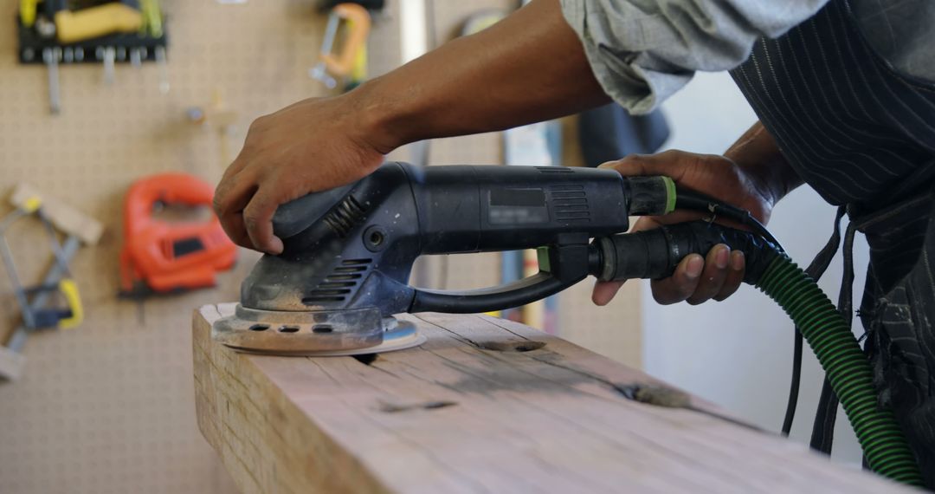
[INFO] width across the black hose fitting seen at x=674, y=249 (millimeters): 35
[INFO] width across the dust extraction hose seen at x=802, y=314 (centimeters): 3
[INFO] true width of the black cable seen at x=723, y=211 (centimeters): 1
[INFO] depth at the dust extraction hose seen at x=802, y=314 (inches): 43
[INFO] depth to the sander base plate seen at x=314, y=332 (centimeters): 101
